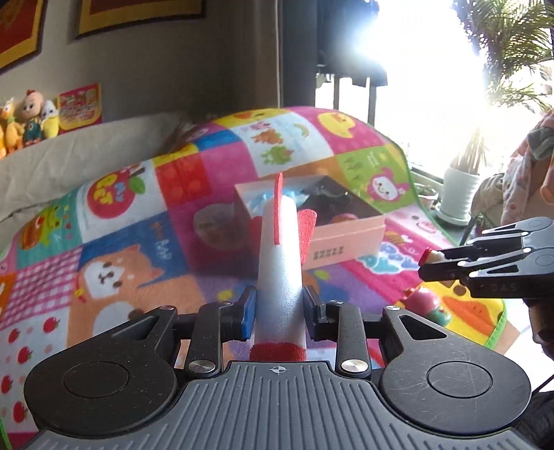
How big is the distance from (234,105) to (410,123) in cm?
201.3

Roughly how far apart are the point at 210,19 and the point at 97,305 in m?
1.38

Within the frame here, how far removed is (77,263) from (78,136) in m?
0.81

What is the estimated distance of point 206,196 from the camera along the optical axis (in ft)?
1.65

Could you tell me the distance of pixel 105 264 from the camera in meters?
0.36

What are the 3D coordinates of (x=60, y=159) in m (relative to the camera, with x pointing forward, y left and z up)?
(0.783, 0.933, 0.295)

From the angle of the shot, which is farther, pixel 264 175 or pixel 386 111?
pixel 386 111

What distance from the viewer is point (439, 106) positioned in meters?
1.84

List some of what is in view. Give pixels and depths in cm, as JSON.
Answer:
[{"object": "potted plant", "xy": [461, 187], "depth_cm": 142.0}, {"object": "pink box", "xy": [346, 239], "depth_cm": 36.2}, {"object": "small pink-and-green toy", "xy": [426, 305], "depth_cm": 24.8}, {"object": "white foam rocket", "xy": [280, 256], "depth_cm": 15.1}]

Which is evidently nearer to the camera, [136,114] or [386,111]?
[136,114]

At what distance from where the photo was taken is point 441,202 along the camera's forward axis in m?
1.65

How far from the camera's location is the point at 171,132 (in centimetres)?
97.1

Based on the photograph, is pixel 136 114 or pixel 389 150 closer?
pixel 389 150

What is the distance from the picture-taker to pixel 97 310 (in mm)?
272

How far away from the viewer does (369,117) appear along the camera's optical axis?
2.57 metres

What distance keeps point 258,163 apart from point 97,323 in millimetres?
426

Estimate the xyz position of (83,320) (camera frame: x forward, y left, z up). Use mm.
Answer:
(253, 255, -120)

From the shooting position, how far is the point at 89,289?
0.999 feet
